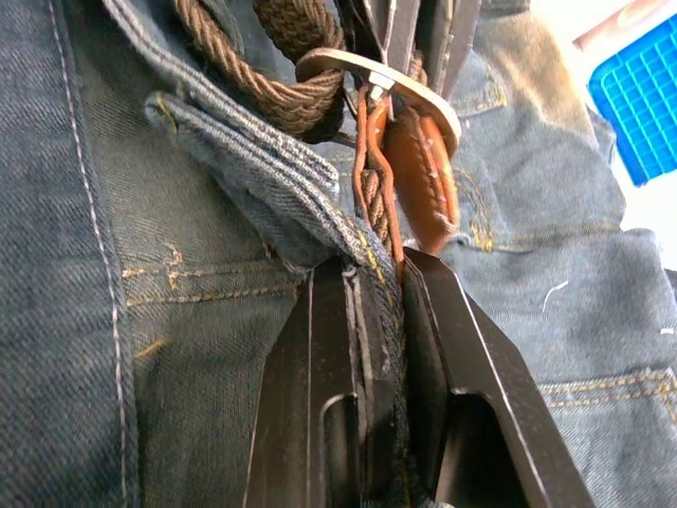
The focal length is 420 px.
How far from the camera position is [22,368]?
3.07 inches

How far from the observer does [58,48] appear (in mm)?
113

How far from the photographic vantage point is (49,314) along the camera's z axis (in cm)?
8.4

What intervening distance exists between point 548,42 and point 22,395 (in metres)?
0.29

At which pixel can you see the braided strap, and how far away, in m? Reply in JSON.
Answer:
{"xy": [264, 95], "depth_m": 0.085}

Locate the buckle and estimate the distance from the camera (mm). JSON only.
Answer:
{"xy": [370, 70], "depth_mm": 85}

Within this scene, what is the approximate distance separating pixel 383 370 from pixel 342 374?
0.01 m

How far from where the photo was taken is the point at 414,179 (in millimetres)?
90

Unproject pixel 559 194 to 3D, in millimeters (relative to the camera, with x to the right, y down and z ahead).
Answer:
(109, -27, 201)

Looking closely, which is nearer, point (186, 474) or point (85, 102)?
point (186, 474)

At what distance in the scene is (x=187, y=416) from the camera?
3.62 inches

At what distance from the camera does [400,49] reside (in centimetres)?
8.8

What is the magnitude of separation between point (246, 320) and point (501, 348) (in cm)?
6.7

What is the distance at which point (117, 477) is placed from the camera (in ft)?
0.26

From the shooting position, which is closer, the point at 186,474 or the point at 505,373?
the point at 505,373

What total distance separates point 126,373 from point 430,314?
0.213 feet

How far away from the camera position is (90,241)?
9.6 cm

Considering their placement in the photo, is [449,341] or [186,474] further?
[186,474]

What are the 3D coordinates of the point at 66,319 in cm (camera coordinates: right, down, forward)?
(-5.6, 1.4, 8.5)
